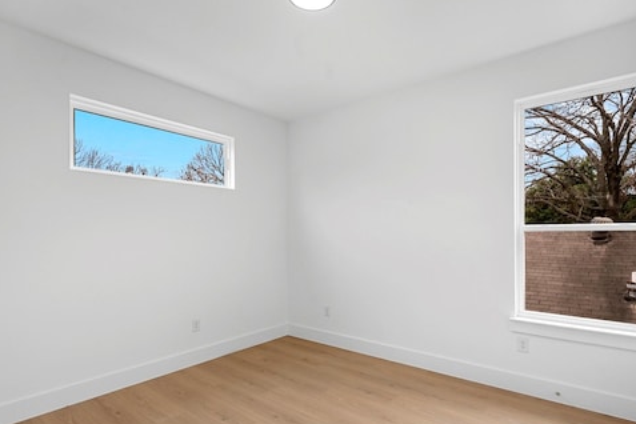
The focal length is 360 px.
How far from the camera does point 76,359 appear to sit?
2.78 metres

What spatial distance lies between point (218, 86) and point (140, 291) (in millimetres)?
2062

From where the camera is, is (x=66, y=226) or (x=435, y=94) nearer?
(x=66, y=226)

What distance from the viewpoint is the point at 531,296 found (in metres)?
2.87

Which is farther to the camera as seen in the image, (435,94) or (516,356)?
(435,94)

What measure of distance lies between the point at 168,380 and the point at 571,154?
383cm

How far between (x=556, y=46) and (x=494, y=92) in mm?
513

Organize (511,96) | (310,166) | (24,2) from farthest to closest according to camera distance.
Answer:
1. (310,166)
2. (511,96)
3. (24,2)

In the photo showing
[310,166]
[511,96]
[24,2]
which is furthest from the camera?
[310,166]

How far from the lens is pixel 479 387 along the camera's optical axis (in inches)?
114

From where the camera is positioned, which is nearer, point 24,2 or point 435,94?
point 24,2

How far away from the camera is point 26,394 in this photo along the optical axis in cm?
253

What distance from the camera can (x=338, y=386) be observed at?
300 cm

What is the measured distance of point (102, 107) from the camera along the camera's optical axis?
3135 mm

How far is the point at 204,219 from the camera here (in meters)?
3.77

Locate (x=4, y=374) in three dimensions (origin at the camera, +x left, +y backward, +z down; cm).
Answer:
(212, -246, 110)

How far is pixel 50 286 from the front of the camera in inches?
106

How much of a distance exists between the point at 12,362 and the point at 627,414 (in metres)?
4.21

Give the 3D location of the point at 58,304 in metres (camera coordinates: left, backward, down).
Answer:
(1.94, -2.73, 0.70)

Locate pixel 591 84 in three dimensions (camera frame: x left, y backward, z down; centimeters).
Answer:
(-200, -267, -92)

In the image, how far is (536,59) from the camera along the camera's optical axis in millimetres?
2905

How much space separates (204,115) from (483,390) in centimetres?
364

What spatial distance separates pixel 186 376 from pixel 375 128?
3042mm
